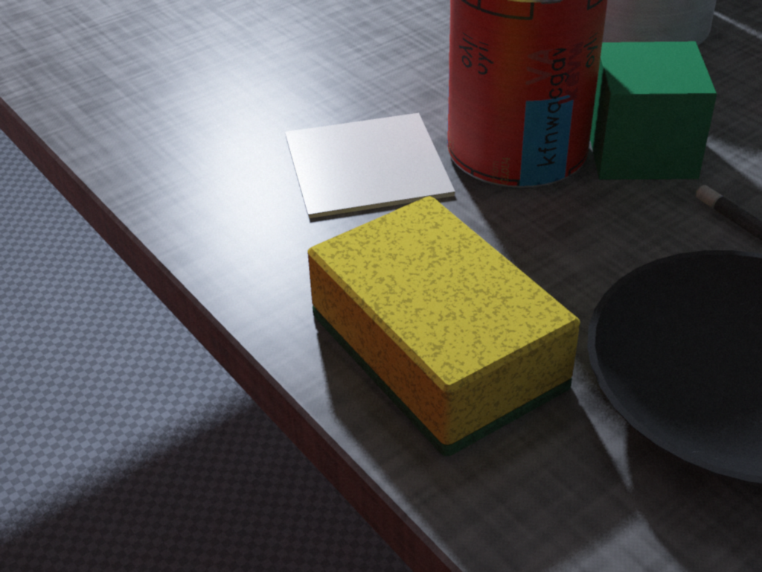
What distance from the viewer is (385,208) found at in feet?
1.767

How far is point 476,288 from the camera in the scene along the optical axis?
1.421 ft

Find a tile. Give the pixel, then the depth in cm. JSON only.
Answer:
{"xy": [367, 164], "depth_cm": 56.2}

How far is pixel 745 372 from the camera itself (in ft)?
1.455

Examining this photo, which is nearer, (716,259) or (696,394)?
(696,394)

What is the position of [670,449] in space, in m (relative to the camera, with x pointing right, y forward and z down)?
(0.104, 0.387, 0.059)

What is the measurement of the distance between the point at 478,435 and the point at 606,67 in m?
0.217

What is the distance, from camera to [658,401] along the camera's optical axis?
432 mm

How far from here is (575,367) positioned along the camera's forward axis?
1.488 feet

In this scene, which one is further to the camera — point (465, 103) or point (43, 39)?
point (43, 39)

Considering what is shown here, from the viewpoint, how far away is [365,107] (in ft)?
1.997

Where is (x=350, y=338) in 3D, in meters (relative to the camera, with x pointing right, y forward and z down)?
(-0.013, 0.452, 0.022)

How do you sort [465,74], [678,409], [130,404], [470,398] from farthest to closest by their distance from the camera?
[130,404] > [465,74] > [678,409] > [470,398]

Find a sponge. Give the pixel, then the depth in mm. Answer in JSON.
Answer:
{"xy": [442, 322], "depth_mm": 419}

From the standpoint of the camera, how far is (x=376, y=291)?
0.433 m

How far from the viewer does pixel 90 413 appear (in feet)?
4.813

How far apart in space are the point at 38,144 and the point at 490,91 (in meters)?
0.256

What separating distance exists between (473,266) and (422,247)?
2.4 cm

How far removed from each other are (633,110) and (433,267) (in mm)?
151
